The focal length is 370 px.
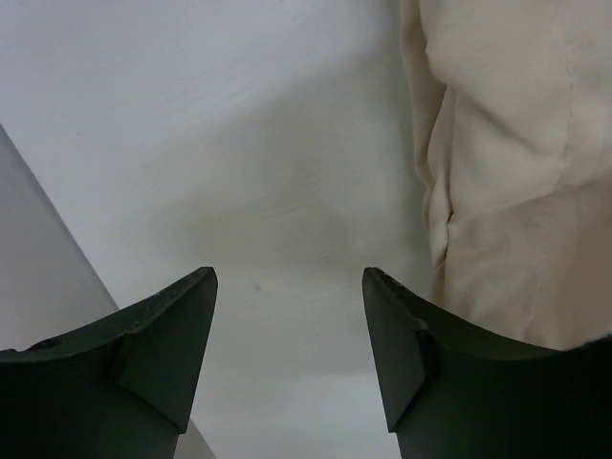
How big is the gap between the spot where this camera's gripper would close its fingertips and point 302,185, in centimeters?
4.0

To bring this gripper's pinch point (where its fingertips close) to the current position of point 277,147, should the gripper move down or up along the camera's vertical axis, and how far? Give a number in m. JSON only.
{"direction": "up", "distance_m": 0.053}

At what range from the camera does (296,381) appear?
0.21m

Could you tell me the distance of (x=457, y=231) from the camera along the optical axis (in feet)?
0.48

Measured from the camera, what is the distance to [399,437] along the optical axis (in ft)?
0.32

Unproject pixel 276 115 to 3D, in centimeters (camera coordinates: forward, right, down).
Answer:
(15.1, -0.9, -4.9)

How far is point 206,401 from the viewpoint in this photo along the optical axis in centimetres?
24.8

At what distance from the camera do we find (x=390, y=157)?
14.5 cm

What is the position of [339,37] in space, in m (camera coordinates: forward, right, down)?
(0.132, 0.015, -0.070)

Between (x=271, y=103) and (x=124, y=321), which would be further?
(x=271, y=103)

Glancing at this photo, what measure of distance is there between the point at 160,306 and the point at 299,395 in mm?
145

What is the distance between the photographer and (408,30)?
123 mm

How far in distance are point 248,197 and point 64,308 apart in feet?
0.61

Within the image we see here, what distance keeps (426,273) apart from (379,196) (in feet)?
0.13

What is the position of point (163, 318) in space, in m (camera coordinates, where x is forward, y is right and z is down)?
(0.097, -0.035, 0.022)

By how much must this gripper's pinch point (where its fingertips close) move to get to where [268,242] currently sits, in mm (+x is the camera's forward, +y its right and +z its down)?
(29, -10, -13)

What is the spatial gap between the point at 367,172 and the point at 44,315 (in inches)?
9.59

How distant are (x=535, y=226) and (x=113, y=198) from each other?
7.68 inches

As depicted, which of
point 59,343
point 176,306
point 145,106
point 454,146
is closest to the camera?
point 59,343

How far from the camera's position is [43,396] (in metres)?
0.05

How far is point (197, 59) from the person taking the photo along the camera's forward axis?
0.15 metres

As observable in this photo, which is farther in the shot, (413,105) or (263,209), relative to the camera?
(263,209)

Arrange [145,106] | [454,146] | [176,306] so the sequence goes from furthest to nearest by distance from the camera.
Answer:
[145,106] → [454,146] → [176,306]

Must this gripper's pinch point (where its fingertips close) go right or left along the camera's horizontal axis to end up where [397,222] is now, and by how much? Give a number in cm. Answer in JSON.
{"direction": "right", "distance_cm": 4.6}

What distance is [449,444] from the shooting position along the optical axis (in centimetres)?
7.0

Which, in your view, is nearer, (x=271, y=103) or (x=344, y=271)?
(x=271, y=103)

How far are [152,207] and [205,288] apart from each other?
0.249 feet
